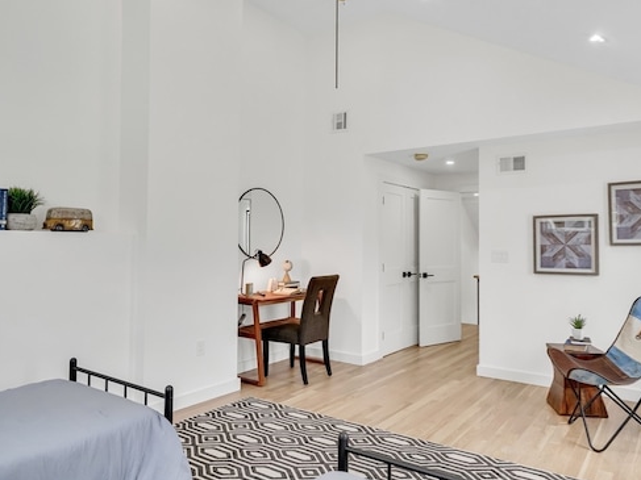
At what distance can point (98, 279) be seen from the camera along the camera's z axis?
352cm

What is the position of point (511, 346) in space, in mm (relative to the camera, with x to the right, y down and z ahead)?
(1837, 1025, 4480)

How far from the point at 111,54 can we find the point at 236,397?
9.65 feet

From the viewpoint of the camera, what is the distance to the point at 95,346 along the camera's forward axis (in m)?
3.52

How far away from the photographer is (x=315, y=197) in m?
5.60

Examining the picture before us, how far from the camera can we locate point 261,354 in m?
4.45

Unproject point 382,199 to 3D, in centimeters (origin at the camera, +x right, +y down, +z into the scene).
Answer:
(73, -48, 556)

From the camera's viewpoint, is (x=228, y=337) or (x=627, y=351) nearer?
(x=627, y=351)

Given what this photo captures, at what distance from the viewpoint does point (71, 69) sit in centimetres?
361

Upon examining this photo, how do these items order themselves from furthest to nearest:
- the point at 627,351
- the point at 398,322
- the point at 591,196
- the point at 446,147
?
the point at 398,322
the point at 446,147
the point at 591,196
the point at 627,351

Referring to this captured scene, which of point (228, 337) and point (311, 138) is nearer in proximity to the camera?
point (228, 337)

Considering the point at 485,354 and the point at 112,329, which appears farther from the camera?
the point at 485,354

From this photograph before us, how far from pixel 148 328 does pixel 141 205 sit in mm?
916

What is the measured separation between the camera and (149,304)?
3.67 meters

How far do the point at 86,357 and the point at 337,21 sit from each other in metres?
4.16

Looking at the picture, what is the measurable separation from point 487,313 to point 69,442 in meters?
3.74

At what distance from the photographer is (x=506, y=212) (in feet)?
14.8

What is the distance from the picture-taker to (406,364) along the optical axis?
516 cm

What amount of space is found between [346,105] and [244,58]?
1.21 meters

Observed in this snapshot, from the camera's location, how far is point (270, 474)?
272 centimetres

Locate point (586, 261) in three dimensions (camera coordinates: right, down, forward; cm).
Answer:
(233, 18, 404)

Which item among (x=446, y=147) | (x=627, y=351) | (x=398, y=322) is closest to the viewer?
(x=627, y=351)

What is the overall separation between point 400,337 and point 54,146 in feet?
13.7
